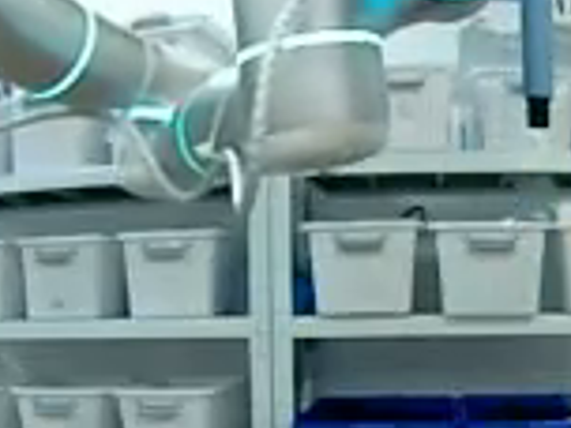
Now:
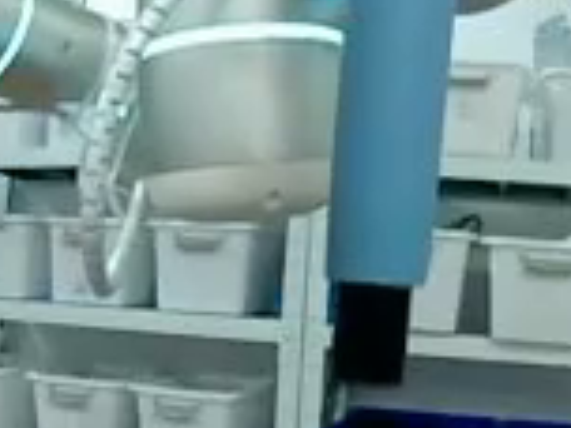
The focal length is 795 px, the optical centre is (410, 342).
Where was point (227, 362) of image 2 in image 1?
[200, 360]
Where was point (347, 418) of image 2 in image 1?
[317, 403]
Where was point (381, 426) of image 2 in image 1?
[350, 407]
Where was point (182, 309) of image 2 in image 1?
[154, 315]
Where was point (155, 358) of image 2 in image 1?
[131, 364]
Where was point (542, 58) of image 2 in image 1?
[468, 58]
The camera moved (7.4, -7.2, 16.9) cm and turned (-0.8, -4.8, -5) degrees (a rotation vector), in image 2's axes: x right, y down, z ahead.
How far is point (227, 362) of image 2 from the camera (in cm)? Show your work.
Same point in image 1: (200, 360)
Lens distortion: too large to triangulate
Estimated depth ≈ 239.8 cm
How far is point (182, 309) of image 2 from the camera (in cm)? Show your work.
Same point in image 1: (154, 315)
Lens distortion: too large to triangulate
Estimated depth ≈ 195.7 cm
